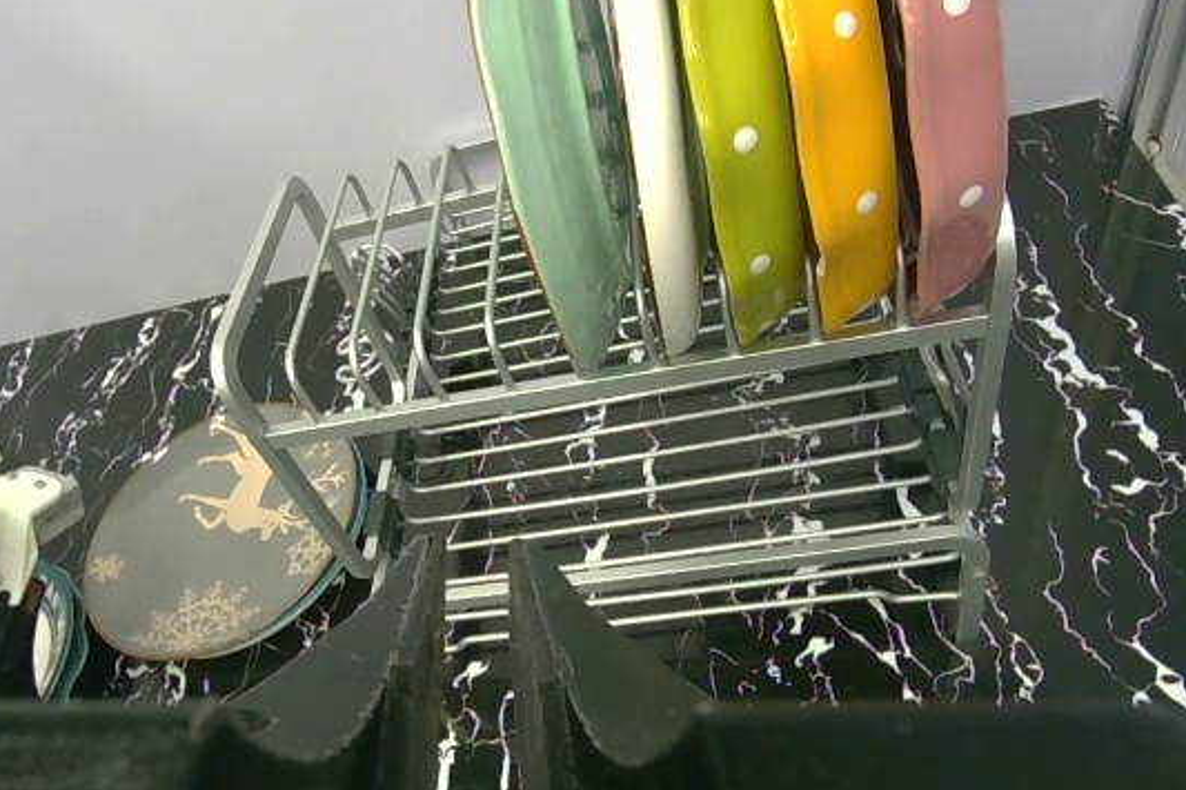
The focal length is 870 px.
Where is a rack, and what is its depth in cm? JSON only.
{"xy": [791, 470], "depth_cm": 52.4}
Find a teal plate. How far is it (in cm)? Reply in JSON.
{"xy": [537, 23], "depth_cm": 25.3}
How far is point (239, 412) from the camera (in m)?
0.371
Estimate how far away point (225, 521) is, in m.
0.628
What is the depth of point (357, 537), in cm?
56.6
